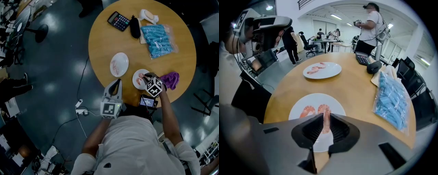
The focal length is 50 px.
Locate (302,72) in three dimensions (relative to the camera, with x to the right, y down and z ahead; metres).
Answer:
(-0.128, -0.077, 0.238)

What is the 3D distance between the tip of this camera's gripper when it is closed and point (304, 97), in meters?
0.082

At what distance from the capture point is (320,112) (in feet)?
0.425

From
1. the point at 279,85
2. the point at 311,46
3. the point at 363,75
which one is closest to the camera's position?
the point at 279,85

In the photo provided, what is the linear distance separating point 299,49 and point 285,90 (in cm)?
375.7

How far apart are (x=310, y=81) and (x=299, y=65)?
0.572 feet

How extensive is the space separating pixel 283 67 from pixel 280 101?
8.215ft

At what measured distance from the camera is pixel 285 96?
0.527ft

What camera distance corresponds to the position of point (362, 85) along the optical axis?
191mm

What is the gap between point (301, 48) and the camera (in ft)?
8.567

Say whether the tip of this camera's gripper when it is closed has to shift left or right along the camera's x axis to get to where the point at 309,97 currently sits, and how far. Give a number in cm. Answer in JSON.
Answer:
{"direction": "left", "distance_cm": 4.9}

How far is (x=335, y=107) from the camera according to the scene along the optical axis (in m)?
0.135

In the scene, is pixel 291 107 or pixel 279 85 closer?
pixel 291 107

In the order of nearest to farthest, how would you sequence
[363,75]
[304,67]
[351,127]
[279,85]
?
[351,127], [279,85], [363,75], [304,67]

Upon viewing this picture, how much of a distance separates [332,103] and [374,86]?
0.206 m

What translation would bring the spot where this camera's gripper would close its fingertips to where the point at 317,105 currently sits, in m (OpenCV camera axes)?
(-0.022, -0.004, 0.034)

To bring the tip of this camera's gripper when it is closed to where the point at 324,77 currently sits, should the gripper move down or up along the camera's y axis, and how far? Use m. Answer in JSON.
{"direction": "up", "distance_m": 0.094}

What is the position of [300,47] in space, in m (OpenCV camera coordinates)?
(-1.683, -2.566, 2.516)

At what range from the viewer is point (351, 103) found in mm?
149

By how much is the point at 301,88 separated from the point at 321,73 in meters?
0.108

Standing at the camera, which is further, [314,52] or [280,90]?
[314,52]

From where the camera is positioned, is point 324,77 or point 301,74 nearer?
point 324,77

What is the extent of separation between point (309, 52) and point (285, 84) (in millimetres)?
2805

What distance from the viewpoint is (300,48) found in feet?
8.372

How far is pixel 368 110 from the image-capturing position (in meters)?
0.131

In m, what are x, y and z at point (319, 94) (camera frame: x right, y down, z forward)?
(-0.024, 0.020, 0.157)

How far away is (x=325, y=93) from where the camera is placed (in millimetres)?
170
